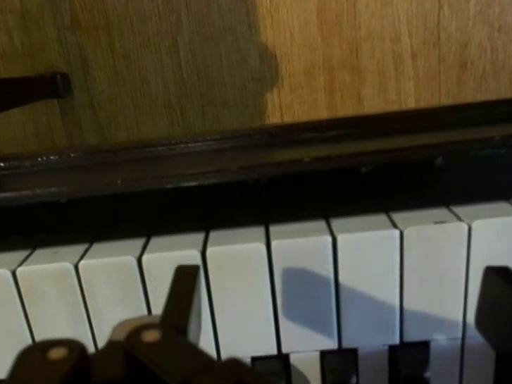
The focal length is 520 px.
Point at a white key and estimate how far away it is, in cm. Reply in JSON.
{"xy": [301, 238], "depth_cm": 18.5}
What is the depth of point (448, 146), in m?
0.20
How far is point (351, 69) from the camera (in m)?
0.88
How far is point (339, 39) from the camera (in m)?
0.86
